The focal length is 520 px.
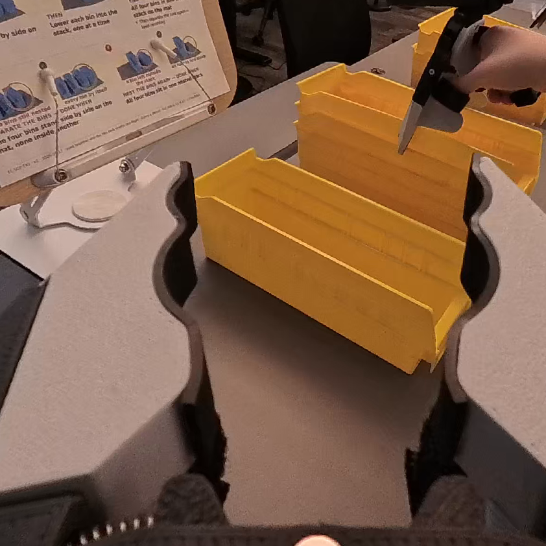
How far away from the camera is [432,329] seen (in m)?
0.44

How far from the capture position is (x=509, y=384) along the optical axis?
0.234 ft

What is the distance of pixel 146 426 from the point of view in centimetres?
7.3

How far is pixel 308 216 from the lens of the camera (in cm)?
58.9

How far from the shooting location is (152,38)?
536 millimetres

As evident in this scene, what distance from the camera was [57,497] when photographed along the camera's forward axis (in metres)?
0.07

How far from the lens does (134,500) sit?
2.96 inches
